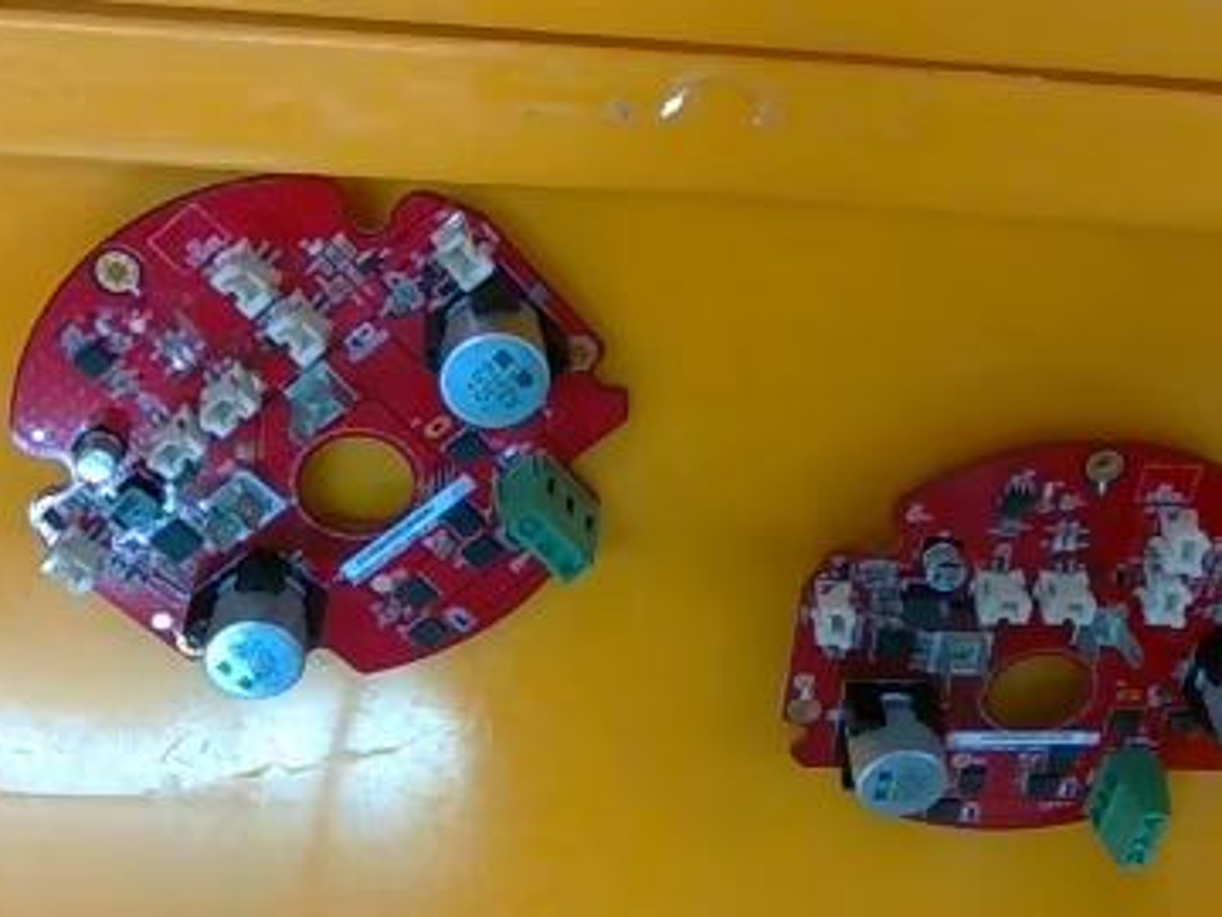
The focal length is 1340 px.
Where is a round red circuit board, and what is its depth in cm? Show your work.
Pixel: (310, 327)
Opposite edges: (18, 387), (577, 452)
Apparent span = √((577 − 18)² + (452 − 387)²) = 563 px
Physical span ≈ 8.7 cm
Distance from the camera = focal length × physical span / apparent span = 1340 × 8.7 / 563 = 20.7 cm
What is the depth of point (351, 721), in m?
0.243
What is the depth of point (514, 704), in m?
0.243
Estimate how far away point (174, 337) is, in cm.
19.9
